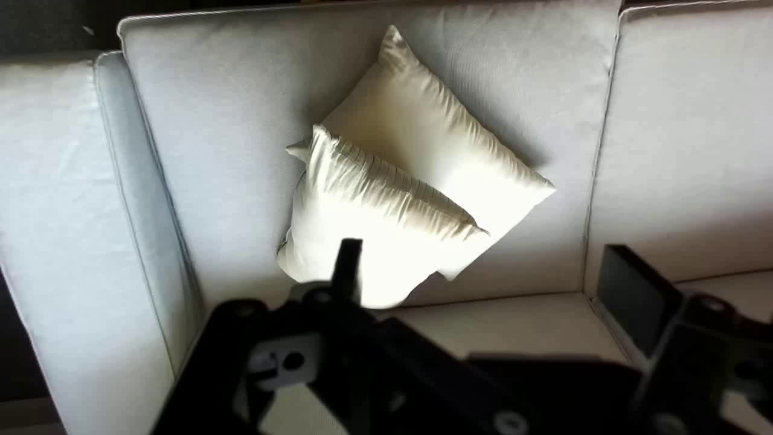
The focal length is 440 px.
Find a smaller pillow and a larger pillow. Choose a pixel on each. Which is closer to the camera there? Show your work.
Smaller pillow: at (363, 223), depth ≈ 60.2 cm
Larger pillow: at (434, 130), depth ≈ 70.8 cm
Depths: 60.2 < 70.8
Closer to the camera: smaller pillow
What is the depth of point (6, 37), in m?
1.147
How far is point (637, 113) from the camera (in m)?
0.884
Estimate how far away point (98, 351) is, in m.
0.800
